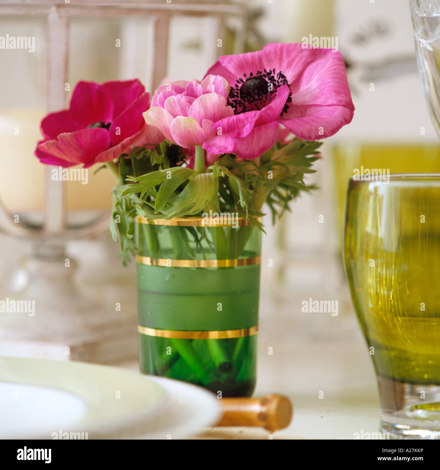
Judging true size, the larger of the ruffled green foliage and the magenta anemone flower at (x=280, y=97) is the ruffled green foliage.
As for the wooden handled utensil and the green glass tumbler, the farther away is the green glass tumbler.
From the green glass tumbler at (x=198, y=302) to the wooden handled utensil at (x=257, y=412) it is 96 mm.
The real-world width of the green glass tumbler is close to 66 mm.
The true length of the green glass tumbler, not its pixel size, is 95 mm.
